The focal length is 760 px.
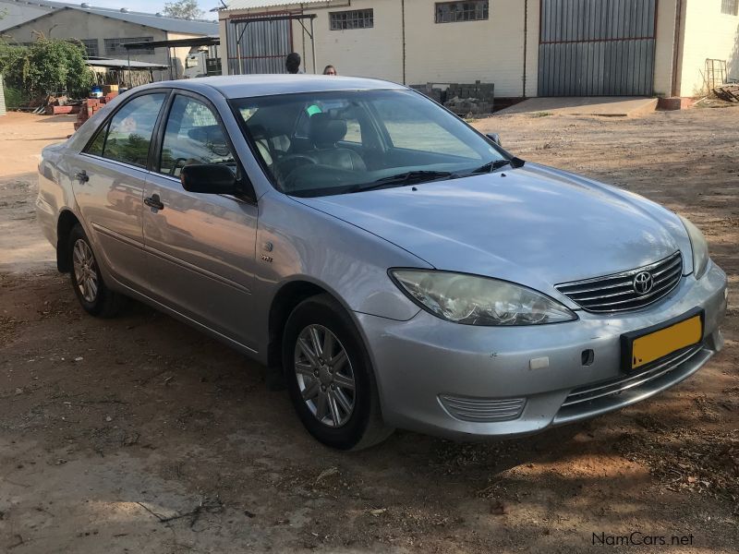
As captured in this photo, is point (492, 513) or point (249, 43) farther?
point (249, 43)

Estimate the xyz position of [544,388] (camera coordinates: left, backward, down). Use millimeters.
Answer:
(-660, -2879, 420)

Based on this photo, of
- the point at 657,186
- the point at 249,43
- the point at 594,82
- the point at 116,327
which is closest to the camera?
the point at 116,327

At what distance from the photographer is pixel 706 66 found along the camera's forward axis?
24031mm

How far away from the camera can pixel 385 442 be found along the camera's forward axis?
3602 mm

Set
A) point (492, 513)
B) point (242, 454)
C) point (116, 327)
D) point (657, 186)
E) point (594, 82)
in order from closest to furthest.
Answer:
point (492, 513) → point (242, 454) → point (116, 327) → point (657, 186) → point (594, 82)

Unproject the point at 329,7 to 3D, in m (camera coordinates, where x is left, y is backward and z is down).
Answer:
(1.51, -28.64, -10.10)

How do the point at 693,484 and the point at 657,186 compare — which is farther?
the point at 657,186

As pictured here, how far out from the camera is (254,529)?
9.62 ft

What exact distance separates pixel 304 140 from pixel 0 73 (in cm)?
3409

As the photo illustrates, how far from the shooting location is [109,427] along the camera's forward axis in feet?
12.7

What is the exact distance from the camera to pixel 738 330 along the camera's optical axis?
464 cm

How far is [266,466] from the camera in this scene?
3418mm

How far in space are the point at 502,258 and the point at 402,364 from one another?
0.57 meters

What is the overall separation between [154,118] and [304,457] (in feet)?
7.84

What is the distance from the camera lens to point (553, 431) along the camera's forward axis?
3611 millimetres

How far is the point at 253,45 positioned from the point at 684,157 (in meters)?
22.8

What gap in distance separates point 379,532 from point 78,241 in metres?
3.56

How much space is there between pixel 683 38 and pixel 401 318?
22.4 m

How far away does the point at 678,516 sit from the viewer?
2.88 m

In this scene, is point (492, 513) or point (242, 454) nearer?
point (492, 513)

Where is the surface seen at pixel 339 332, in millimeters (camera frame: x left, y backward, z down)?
(126, -3217, 235)

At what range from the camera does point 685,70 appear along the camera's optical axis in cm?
2261
